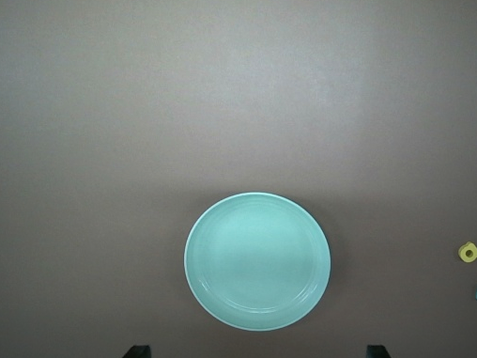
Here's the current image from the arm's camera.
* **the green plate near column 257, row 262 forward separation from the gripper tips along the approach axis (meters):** 0.347
